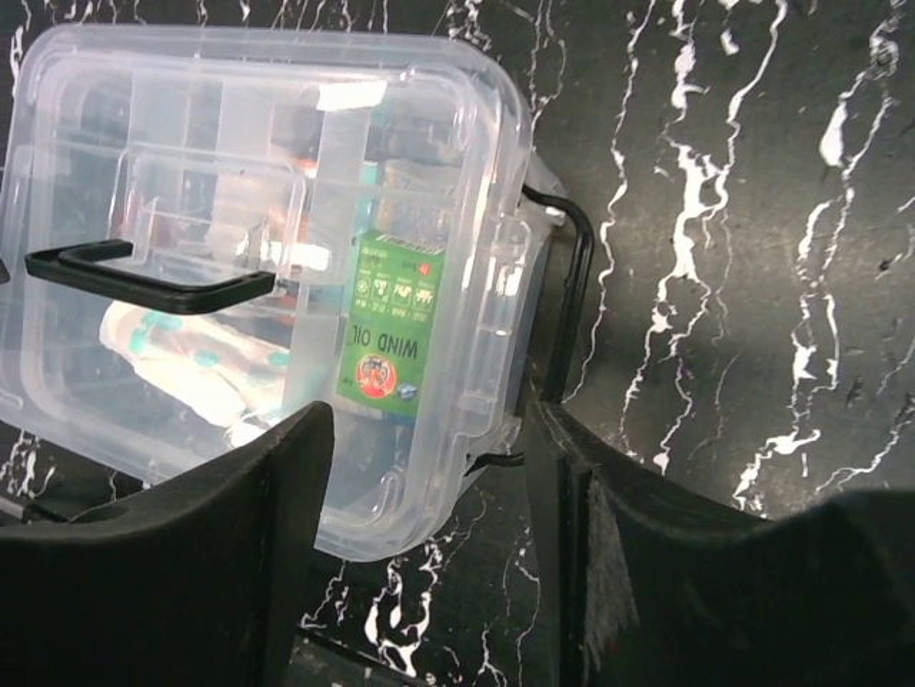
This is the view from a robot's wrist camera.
Relative to the gripper, the green label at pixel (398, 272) is on the left.
Counting only the direction the gripper points, the green label is ahead of the jaw tips by 56 mm.
